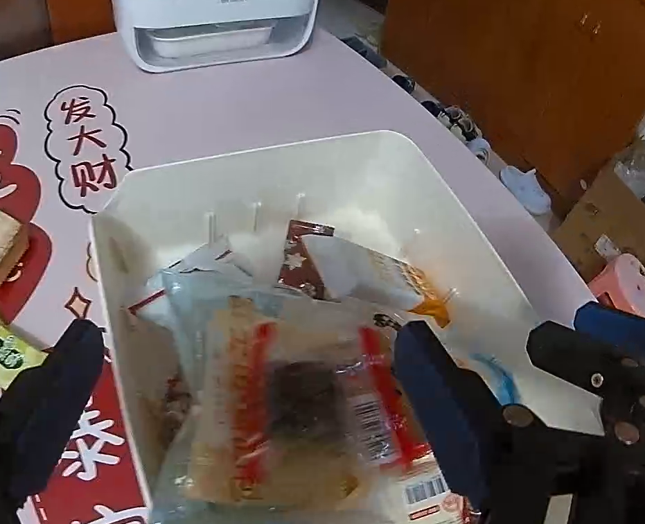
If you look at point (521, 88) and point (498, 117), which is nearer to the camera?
point (521, 88)

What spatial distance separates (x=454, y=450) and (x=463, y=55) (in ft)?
6.55

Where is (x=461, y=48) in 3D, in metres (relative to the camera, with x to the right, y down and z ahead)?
(0.677, -0.940, 1.706)

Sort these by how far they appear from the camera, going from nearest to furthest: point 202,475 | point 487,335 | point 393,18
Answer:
point 202,475 → point 487,335 → point 393,18

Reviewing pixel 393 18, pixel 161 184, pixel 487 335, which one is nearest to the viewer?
pixel 161 184

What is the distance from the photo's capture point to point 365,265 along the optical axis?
31.0cm

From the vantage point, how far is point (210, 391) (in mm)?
188

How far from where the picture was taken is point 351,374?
22.4 cm

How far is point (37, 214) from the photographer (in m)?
0.31

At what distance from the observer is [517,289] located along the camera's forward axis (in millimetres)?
261

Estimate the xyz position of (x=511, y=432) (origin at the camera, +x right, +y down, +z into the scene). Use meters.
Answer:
(0.041, 0.036, 0.079)

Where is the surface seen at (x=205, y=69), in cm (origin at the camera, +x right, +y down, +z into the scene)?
(-14.3, -24.3, 48.5)

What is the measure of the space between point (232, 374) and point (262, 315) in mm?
38

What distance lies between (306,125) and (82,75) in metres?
0.29

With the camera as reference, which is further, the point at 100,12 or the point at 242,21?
the point at 100,12

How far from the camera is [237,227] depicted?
33.3cm

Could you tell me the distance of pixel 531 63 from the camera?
1464 mm

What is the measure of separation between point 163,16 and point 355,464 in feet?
1.49

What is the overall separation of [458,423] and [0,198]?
40.6cm

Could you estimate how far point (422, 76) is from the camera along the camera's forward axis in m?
1.97

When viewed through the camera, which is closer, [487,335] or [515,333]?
[515,333]

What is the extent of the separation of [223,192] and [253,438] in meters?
0.18

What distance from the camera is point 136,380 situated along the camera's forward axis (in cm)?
20.5
